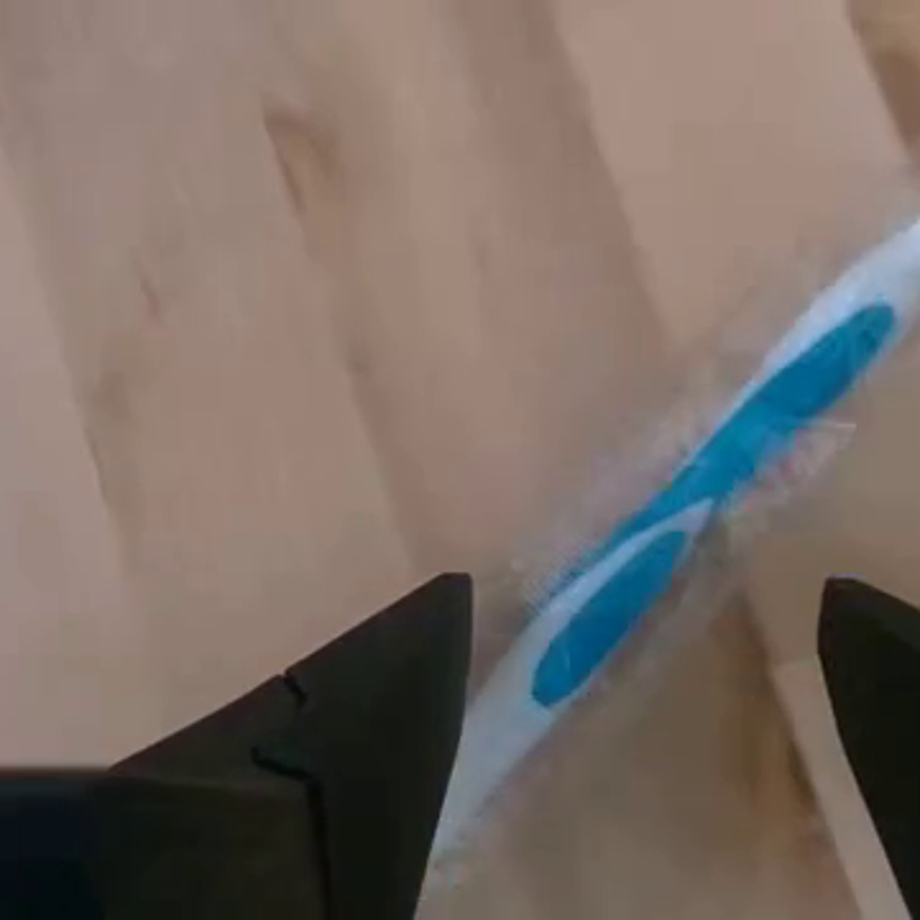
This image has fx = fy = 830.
How much do the fingers need to go left or right to get in line with the blue-and-white toothbrush? Tell me briefly.
Answer: For the blue-and-white toothbrush: 2.9 cm right.
Please report the distance between the lens and the blue-and-white toothbrush. Answer in a sentence.
Answer: It's 11.9 cm away.
In the wrist cam, what up/down offset separates the end effector's pointing axis from the blue-and-white toothbrush? Answer in a sentence.
Answer: You need 3.4 cm up.
